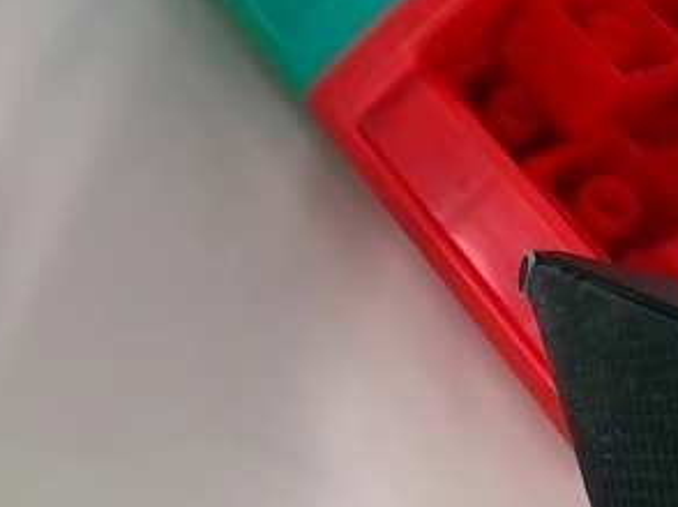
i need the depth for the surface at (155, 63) 25.6 centimetres
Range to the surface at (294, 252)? 23.4 centimetres
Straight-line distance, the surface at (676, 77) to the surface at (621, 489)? 16.2 centimetres
